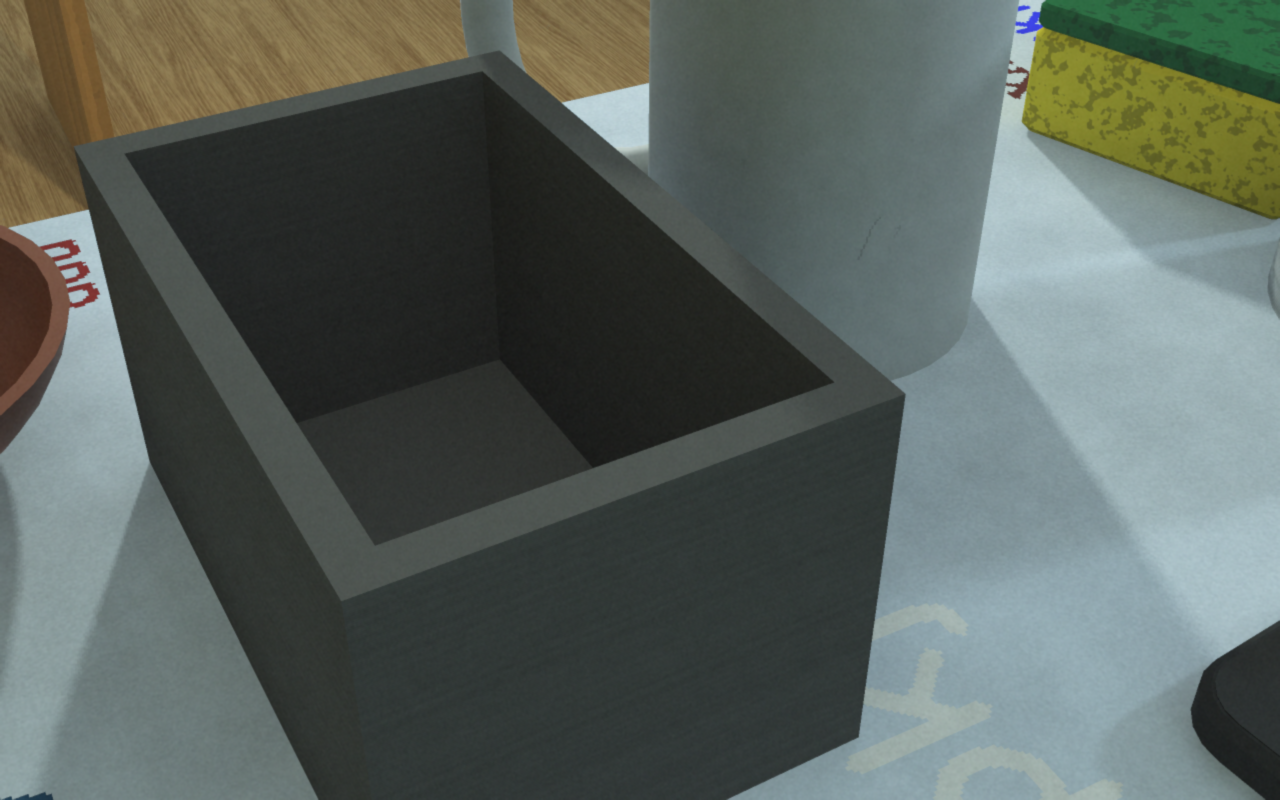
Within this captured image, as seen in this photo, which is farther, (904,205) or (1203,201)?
(1203,201)

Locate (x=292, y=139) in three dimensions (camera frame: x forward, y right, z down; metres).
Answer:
(0.247, -0.056, -0.042)

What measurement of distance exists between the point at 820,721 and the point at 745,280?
2.49 inches

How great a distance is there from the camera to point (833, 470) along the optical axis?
0.187 m

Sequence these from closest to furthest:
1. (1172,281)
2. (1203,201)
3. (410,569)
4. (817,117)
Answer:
(410,569), (817,117), (1172,281), (1203,201)

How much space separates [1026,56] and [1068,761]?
0.800 feet

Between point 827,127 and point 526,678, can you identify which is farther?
point 827,127

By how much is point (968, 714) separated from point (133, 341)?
0.463 feet

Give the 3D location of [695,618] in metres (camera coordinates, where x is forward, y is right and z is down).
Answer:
(0.189, 0.007, 0.027)

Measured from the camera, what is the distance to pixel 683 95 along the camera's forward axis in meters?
0.271

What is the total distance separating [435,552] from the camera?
16.3 centimetres

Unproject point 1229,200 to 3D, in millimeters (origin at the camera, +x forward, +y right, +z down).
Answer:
(346, 133, -45)

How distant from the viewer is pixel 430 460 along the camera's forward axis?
0.269 meters

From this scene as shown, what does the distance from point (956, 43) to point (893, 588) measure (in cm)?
9.1

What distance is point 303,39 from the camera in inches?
104.69

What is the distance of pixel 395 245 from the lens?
0.268 metres

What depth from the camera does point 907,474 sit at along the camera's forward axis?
27.2 cm

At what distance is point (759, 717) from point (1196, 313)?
0.156 meters

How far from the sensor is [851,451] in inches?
7.35

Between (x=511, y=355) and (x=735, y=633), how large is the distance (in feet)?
0.349

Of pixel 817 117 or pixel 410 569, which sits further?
pixel 817 117

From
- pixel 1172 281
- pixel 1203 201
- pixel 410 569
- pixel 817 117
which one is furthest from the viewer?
pixel 1203 201

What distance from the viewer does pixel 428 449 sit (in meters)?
0.272
